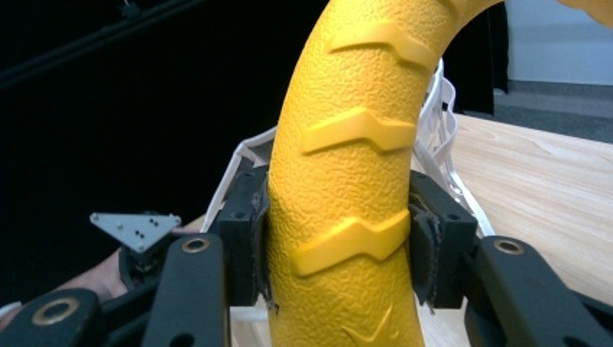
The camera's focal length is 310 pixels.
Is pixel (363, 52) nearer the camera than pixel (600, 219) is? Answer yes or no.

yes

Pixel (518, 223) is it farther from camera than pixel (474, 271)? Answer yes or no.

yes

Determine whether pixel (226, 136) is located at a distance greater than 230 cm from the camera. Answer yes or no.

no

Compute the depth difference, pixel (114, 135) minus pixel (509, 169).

66.0 cm more distance.

